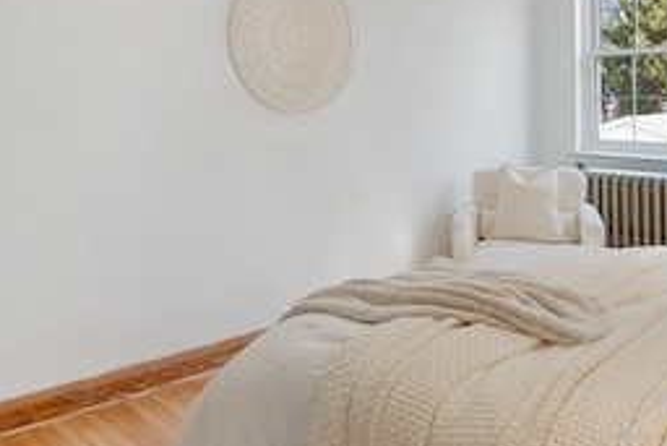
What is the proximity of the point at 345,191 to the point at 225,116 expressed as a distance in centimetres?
83

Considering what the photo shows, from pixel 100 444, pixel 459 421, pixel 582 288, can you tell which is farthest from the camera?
pixel 100 444

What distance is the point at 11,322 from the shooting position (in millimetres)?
3071

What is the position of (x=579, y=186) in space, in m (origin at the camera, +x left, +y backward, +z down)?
(-1.35, -4.13, -0.21)

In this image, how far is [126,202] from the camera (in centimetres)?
328

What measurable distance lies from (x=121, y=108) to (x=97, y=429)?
125 cm

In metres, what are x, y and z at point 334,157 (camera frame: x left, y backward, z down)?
(-0.01, -3.96, -0.35)

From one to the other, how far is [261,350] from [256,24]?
6.70 feet

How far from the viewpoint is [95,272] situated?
10.6ft

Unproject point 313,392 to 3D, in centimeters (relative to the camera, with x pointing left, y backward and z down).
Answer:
(4, -170, 35)

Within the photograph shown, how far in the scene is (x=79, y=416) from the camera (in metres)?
3.22

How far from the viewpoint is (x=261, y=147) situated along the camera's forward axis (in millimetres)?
3666

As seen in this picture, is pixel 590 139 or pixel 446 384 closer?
pixel 446 384

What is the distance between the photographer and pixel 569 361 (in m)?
1.56

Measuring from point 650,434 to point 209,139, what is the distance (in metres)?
2.55

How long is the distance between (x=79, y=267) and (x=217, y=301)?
68 cm

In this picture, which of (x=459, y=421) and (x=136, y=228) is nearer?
(x=459, y=421)

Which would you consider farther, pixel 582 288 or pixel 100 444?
pixel 100 444

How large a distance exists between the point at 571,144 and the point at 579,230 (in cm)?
97

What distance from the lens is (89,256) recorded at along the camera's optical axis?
3221mm

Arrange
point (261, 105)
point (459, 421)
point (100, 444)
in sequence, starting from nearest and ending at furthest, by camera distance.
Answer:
1. point (459, 421)
2. point (100, 444)
3. point (261, 105)

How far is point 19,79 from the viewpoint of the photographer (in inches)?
115

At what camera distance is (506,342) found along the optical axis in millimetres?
1675
